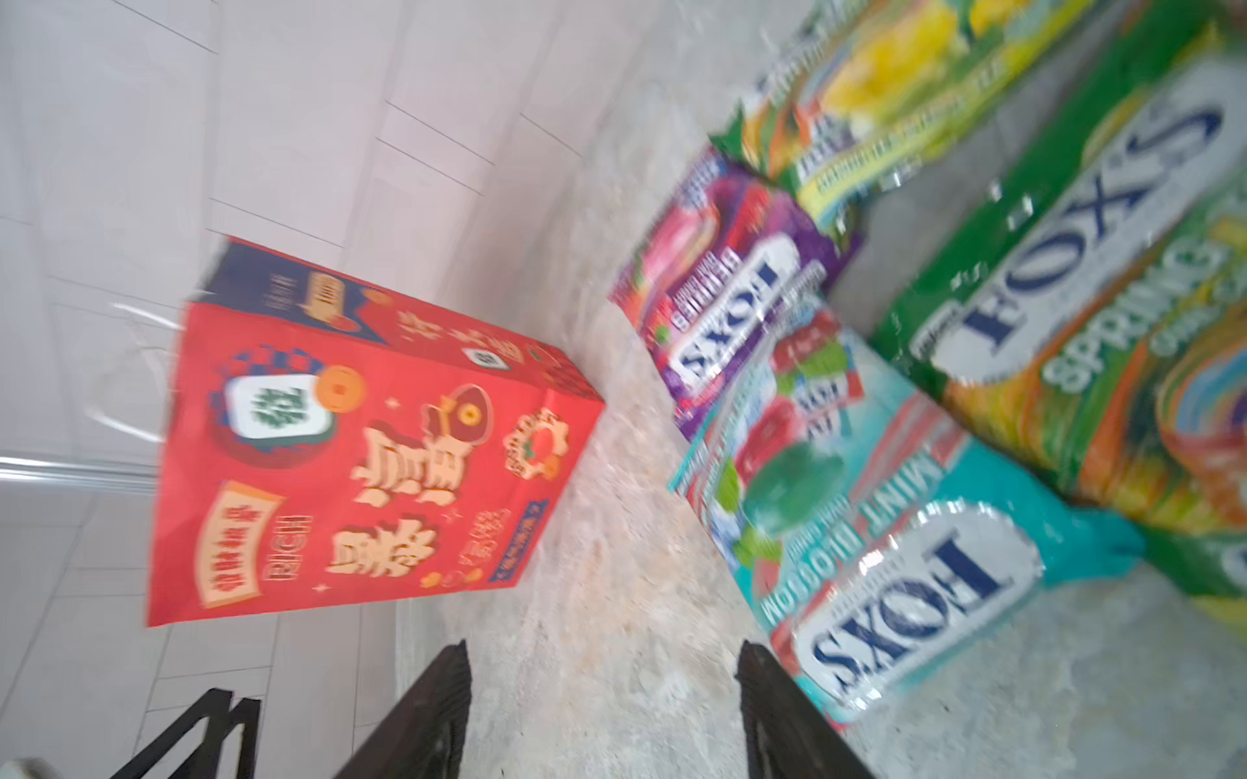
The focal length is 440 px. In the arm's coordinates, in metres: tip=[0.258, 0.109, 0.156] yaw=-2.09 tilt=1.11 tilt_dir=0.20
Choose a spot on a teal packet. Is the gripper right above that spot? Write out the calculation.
Teal packet: at (877, 560)
Spot straight below the gripper: (845, 615)
Gap right in the picture ≈ 0.014 m
Gap up in the picture ≈ 0.018 m
Picture right, in the arm's axes = (cos(yaw), sin(yaw)) = (cos(-2.09), sin(-2.09)) = (-0.496, -0.868)
Picture up, in the arm's axes = (-sin(yaw), cos(yaw)) = (0.868, -0.496)
Move = gap right × picture right + gap up × picture up = 0.014 × (-0.496, -0.868) + 0.018 × (0.868, -0.496) = (0.009, -0.021) m
Target = tip + move = (0.258, 0.109) + (0.009, -0.021) = (0.267, 0.088) m
Length of the move = √(0.009² + (-0.021)²) = 0.023 m
Lined up (within 0.02 m)? 0.023 ≥ 0.02, so no
